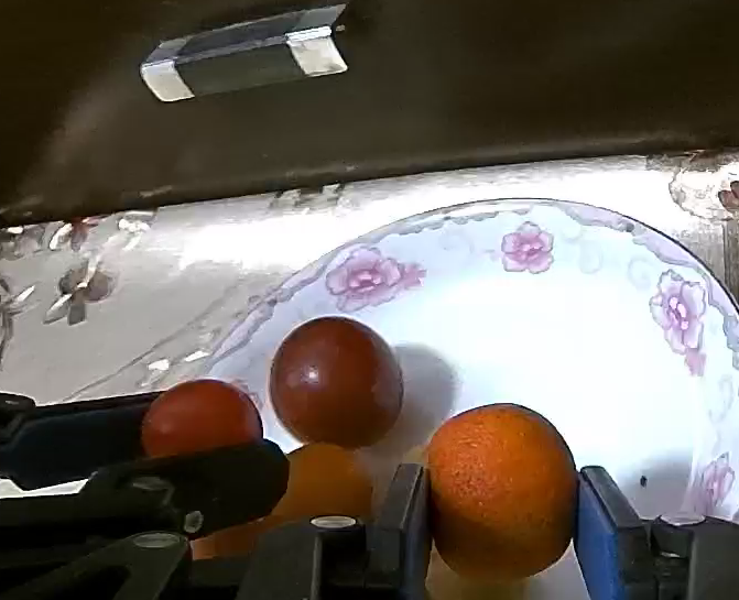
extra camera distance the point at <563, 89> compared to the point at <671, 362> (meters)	0.06
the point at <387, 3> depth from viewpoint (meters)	0.27
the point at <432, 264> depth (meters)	0.27
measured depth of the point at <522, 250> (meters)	0.26
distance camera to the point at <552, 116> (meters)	0.28
